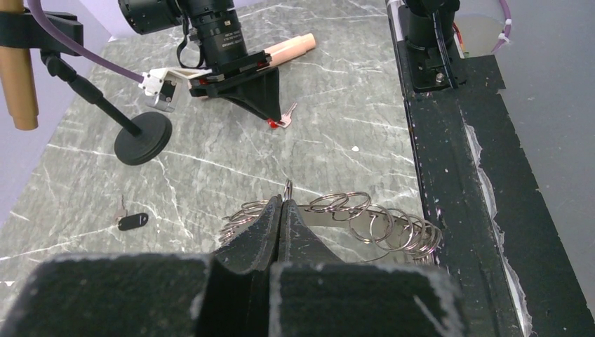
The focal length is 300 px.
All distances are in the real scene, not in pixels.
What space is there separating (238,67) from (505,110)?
1.109ft

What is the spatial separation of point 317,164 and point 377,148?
0.08 meters

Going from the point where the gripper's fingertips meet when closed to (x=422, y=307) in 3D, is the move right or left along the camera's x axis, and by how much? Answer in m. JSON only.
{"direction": "right", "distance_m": 0.019}

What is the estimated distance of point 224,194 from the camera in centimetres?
43.8

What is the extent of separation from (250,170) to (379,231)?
0.665 ft

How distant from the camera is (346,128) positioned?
438 mm

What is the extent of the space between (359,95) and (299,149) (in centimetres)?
12.5

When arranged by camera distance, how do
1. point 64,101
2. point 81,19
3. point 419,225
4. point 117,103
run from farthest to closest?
1. point 81,19
2. point 64,101
3. point 117,103
4. point 419,225

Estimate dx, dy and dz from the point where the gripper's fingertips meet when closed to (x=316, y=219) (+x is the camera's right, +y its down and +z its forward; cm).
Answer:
(3.1, 4.4, 23.0)

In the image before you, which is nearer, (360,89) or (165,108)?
(165,108)

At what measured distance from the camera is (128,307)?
30 millimetres

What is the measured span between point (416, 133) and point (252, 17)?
457 mm

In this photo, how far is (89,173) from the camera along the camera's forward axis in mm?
543

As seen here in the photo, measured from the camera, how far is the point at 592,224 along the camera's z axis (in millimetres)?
294

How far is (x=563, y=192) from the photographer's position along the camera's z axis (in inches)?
12.39

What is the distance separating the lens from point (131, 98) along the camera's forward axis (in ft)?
2.05

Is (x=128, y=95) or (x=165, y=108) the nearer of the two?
(x=165, y=108)

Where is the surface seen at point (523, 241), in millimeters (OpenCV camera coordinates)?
(229, 71, 302)

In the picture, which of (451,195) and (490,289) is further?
(451,195)

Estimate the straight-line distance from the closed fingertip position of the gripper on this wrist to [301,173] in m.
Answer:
0.27

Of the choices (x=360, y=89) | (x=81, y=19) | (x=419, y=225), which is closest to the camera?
(x=419, y=225)

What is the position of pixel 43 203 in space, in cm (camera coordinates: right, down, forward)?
(-45.5, 5.9, 53.8)

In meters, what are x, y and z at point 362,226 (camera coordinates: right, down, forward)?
(0.078, 0.066, 0.359)

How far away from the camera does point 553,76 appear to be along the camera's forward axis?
0.38 m

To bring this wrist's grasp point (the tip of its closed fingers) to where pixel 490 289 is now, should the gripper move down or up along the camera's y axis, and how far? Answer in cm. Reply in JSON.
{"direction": "down", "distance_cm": 9.8}

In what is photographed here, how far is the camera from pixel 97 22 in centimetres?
77.5

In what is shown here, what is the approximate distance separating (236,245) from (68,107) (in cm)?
78.7
